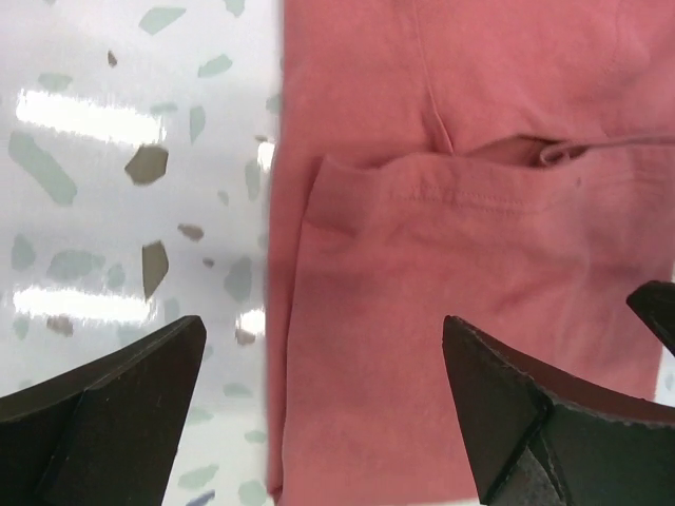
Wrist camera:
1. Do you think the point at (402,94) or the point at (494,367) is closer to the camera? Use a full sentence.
Between the point at (494,367) and the point at (402,94), the nearer to the camera turns out to be the point at (494,367).
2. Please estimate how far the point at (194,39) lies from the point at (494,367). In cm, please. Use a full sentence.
The segment joining the point at (194,39) and the point at (494,367) has a length of 16.6 centimeters.
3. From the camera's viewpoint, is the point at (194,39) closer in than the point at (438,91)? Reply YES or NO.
YES
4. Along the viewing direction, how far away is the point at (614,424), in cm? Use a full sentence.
Judging by eye, the point at (614,424) is 5.7 centimeters from the camera.
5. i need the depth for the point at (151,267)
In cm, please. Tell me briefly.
The depth at the point at (151,267) is 18.1 centimeters.
